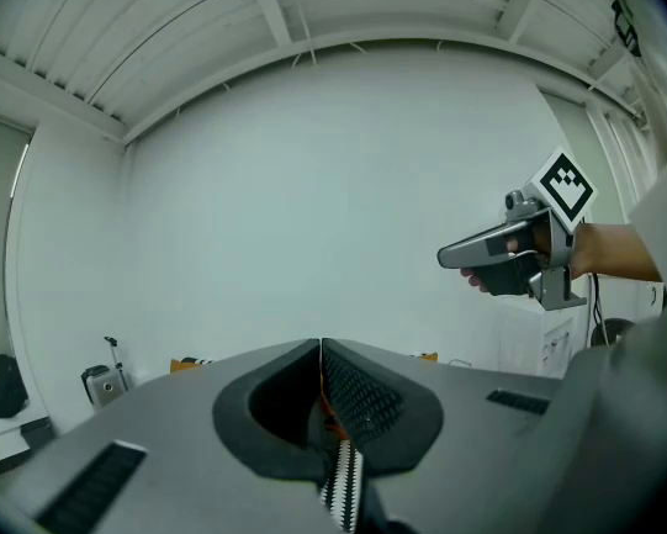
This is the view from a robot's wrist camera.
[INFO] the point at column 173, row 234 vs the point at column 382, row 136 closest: the point at column 382, row 136
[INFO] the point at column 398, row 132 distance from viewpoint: 99.5 cm
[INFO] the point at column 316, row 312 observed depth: 106.1 cm
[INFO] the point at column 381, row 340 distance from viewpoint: 101.5 cm
